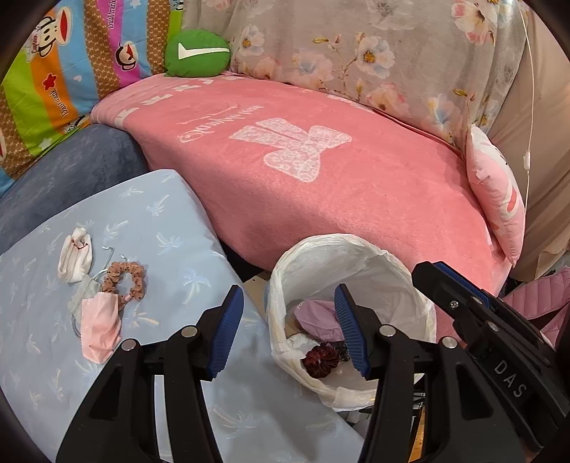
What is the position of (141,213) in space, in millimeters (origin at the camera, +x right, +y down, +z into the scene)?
(-259, -33, 318)

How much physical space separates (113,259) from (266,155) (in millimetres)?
326

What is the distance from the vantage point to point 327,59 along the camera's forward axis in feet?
2.209

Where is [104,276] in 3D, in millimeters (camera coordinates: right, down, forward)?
(-274, 65, 232)

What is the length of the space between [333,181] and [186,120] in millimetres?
399

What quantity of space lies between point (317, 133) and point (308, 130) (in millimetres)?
23

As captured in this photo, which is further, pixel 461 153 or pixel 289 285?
pixel 461 153

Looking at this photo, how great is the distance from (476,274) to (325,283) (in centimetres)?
31.6

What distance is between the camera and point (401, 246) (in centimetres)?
31.9

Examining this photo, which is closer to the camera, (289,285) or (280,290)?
(280,290)

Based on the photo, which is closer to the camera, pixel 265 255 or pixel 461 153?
pixel 265 255

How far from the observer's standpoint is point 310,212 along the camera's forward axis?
0.350m

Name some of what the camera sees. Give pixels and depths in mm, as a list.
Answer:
- blue cushion [178,221]: 324 mm
- bin [356,249]: 340 mm
- pink bed [356,185]: 396 mm

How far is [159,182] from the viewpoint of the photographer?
377 mm

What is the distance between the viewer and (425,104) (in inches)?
23.87

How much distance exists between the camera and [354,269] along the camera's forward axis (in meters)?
0.373

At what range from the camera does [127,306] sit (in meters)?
0.218

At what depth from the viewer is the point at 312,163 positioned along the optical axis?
1.340 feet
